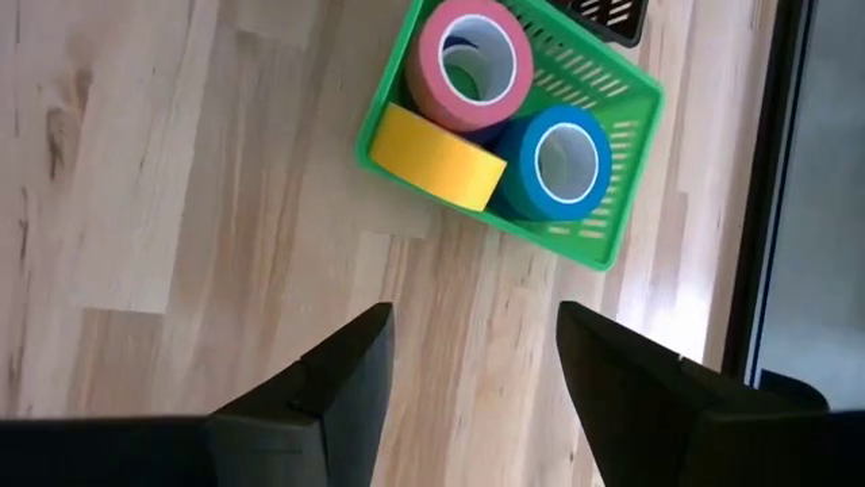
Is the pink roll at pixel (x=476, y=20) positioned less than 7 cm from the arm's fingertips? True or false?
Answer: false
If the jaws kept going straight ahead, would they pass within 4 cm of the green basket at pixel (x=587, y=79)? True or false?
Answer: false
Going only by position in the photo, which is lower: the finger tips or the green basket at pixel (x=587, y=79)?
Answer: the finger tips
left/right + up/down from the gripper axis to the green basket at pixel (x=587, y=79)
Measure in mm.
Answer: right: 74 mm, then up: 57 mm
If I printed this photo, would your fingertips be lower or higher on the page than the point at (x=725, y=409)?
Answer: higher
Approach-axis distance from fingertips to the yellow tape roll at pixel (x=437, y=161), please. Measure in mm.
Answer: roughly 78 mm
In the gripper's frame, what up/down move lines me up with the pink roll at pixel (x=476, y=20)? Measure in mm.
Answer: up: 83 mm
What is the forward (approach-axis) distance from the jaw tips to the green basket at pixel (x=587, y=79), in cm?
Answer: roughly 17.3 cm
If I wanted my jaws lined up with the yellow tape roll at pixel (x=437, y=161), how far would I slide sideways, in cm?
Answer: left: 1.2 cm
